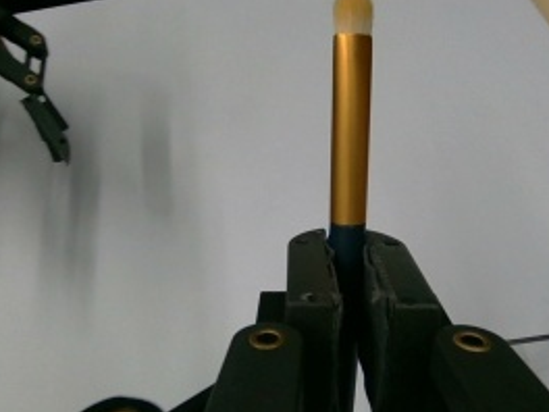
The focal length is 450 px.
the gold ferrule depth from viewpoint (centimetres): 8.9
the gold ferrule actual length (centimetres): 3.7
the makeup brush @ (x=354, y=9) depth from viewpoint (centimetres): 8.6
